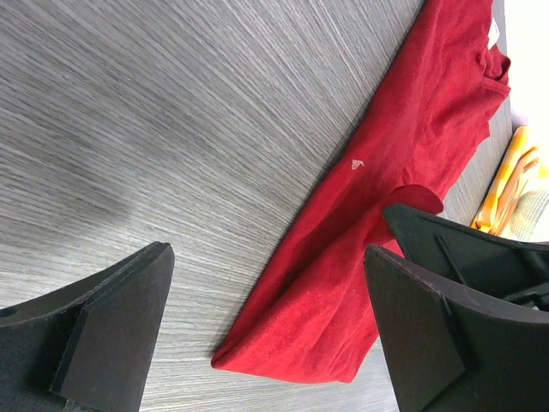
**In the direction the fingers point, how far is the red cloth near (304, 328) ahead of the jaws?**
It's 13 millimetres.

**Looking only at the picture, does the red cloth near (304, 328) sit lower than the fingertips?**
Yes.

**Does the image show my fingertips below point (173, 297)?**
No.

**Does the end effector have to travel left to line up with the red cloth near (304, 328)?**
no

